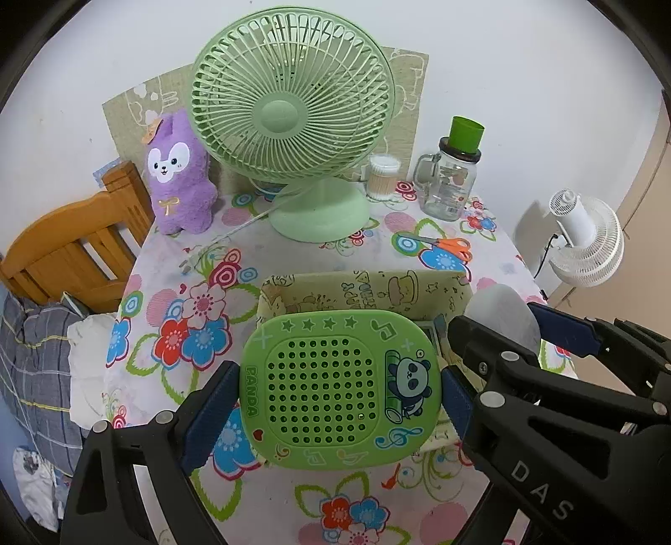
The distance between the lens and the spot at column 214, row 338 is 296 mm.
The distance between the lens and the spot at column 395, row 490 is 202 mm.
The distance between the lens and the spot at column 222, row 285 is 343 mm.
The distance between the lens and the spot at column 265, row 184 is 472 mm.
The distance between the lens and the spot at column 355, row 405 is 103 mm.
